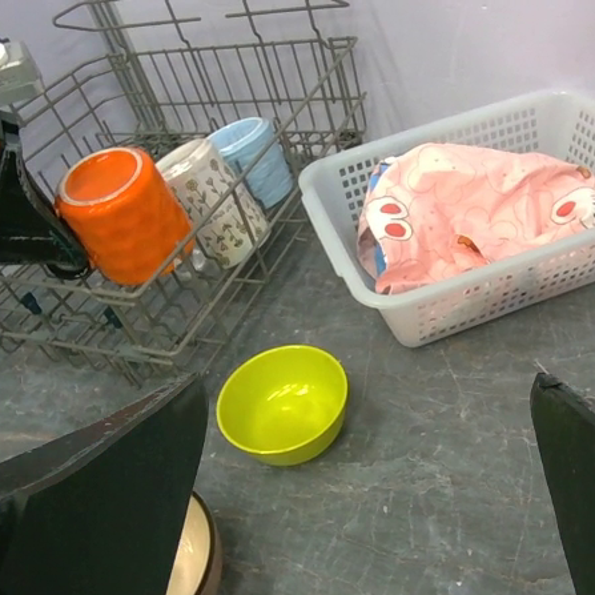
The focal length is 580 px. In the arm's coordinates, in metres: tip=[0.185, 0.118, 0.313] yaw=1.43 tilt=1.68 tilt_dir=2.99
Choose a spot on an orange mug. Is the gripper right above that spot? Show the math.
Orange mug: pixel (124, 213)
Spot straight below the gripper: below the picture
Gap right in the picture ≈ -0.211 m
Gap up in the picture ≈ 0.277 m
Picture right, in the arm's axes = (cos(yaw), sin(yaw)) = (cos(1.43), sin(1.43)) = (0.140, 0.990)
Picture up, in the arm's axes = (-sin(yaw), cos(yaw)) = (-0.990, 0.140)
Move = gap right * picture right + gap up * picture up = -0.211 * (0.140, 0.990) + 0.277 * (-0.990, 0.140) = (-0.304, -0.170) m
Goal = tip + move = (0.185, 0.118) + (-0.304, -0.170) = (-0.119, -0.052) m
Length of the move = sqrt((-0.304)^2 + (-0.170)^2) = 0.348 m
Lined up (within 0.02 m)? 0.348 >= 0.02, so no
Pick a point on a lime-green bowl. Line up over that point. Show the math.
Lime-green bowl: pixel (280, 405)
Spot straight below the gripper: below the picture
Gap right in the picture ≈ -0.137 m
Gap up in the picture ≈ 0.229 m
Picture right, in the arm's axes = (cos(yaw), sin(yaw)) = (cos(1.43), sin(1.43)) = (0.140, 0.990)
Picture up, in the arm's axes = (-sin(yaw), cos(yaw)) = (-0.990, 0.140)
Move = gap right * picture right + gap up * picture up = -0.137 * (0.140, 0.990) + 0.229 * (-0.990, 0.140) = (-0.246, -0.104) m
Goal = tip + move = (0.185, 0.118) + (-0.246, -0.104) = (-0.061, 0.014) m
Length of the move = sqrt((-0.246)^2 + (-0.104)^2) = 0.267 m
Lined up already (within 0.02 m)? 0.267 >= 0.02, so no
